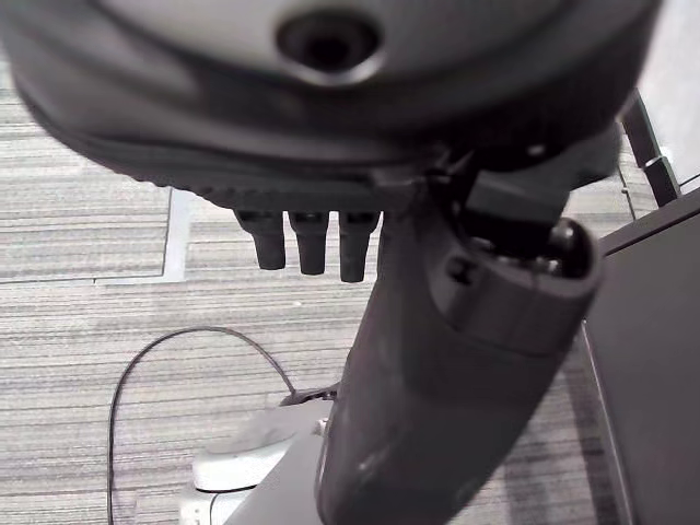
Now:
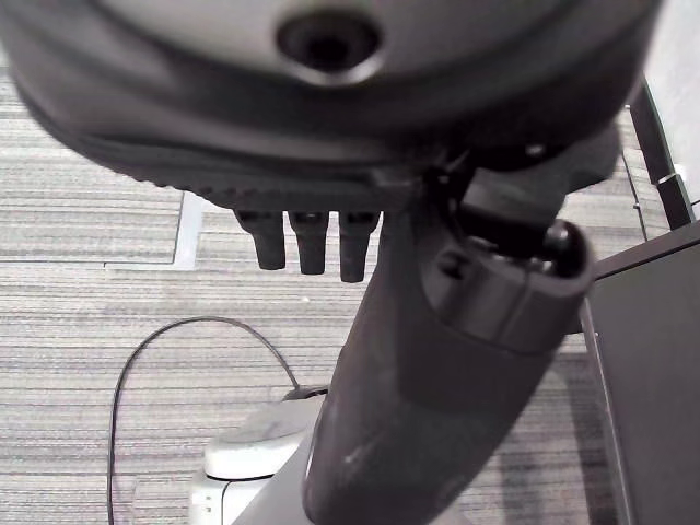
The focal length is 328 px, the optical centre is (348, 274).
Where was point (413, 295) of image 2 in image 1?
[419, 299]
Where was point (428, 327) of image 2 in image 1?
[435, 331]
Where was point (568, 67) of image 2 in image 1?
on the gripper
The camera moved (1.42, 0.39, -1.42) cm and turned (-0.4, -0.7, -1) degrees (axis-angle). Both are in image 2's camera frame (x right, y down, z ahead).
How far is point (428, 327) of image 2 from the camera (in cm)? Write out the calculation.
In image 1: (435, 331)
Lens distortion: small
With the camera's turn undone = (435, 331) rotated by (0.4, 0.7, 1) degrees = (438, 330)
Shift in x = 438 - 428 = 10 px
Pixels from centre = 438 - 348 = 90 px
Depth = (focal length × move right - pixels from centre × move ahead) / shift = (328 × 1.42 - 90 × (-1.42)) / 10 = (465.76 - (-127.8)) / 10 = 593.56 / 10 = 59.4 cm
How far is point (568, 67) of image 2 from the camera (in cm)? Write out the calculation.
In image 1: it moves with the camera, so can't triangulate
Depth ≈ 4.2 cm
